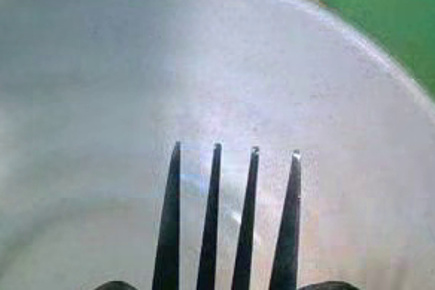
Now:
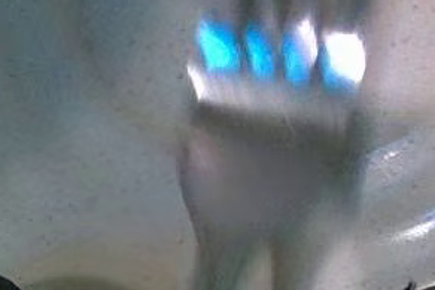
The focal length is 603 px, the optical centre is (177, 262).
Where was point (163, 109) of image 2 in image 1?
out of view
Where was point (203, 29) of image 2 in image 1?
out of view
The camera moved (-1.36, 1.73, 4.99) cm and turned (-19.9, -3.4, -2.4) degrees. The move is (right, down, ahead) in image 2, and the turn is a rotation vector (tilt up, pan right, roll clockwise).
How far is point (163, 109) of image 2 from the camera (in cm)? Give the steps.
Same point in image 1: out of view, so can't triangulate
Depth by eye ≈ 11.1 cm
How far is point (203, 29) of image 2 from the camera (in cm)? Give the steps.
Same point in image 1: out of view, so can't triangulate
Depth by eye ≈ 10.7 cm
